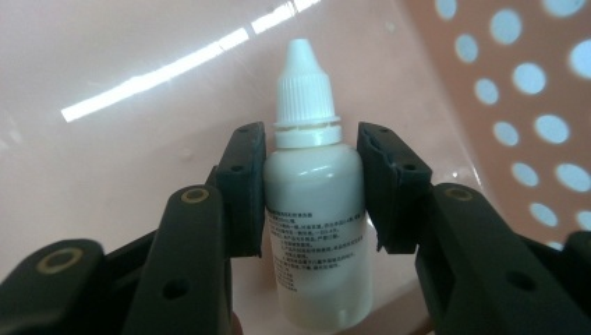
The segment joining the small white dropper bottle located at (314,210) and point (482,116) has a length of 0.07 m.
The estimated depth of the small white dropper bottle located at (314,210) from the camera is 0.08 m.
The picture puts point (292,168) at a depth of 0.08 m.
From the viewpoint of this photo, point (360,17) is 0.11 m away.
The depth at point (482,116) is 0.10 m.
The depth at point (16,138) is 0.11 m.
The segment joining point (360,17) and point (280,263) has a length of 0.09 m.
